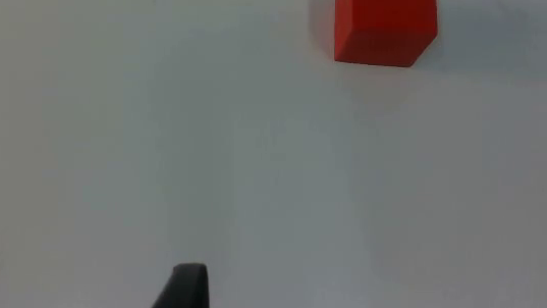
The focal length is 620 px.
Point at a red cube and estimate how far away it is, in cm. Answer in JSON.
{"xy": [385, 18], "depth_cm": 35.2}
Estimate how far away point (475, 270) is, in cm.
35.8
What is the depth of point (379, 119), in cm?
38.4
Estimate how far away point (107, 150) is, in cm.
36.9
